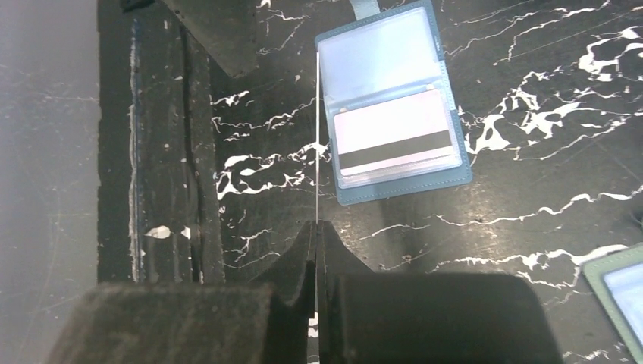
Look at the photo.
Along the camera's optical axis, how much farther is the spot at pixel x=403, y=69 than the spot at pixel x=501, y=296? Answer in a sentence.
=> The extra depth of the spot at pixel x=403, y=69 over the spot at pixel x=501, y=296 is 23.0 cm.
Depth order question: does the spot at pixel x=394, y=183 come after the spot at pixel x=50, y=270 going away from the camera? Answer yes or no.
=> No
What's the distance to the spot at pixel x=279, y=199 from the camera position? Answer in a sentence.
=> By my estimate, the spot at pixel x=279, y=199 is 29.1 cm from the camera.
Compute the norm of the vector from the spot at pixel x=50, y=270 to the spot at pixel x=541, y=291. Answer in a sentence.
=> The direct distance between the spot at pixel x=50, y=270 and the spot at pixel x=541, y=291 works out to 48.0 cm.
